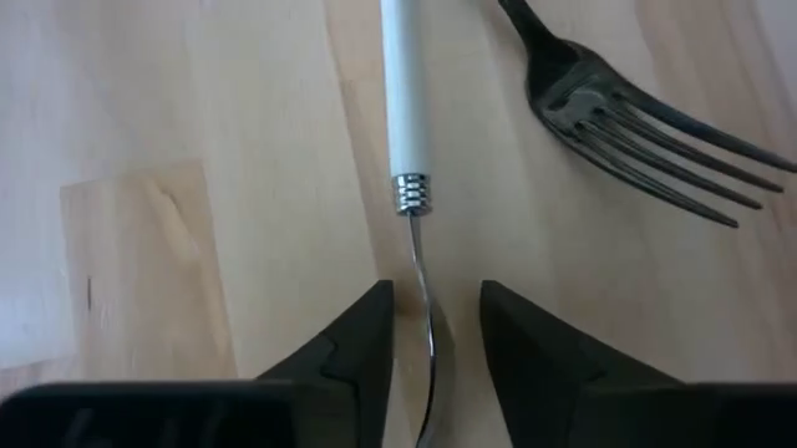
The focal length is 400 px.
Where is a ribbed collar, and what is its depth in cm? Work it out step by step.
Location: (412, 194)
Endpoints: (410, 173), (413, 215)
Span in the image = √((413 − 410)² + (215 − 173)²) = 42 px
Physical span ≈ 1.1 cm
Depth = focal length × physical span ÷ span in the image = 400 × 1.1 ÷ 42 = 10.5 cm
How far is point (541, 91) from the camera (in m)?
0.111
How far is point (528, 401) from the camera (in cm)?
7.5
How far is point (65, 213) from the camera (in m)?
0.115
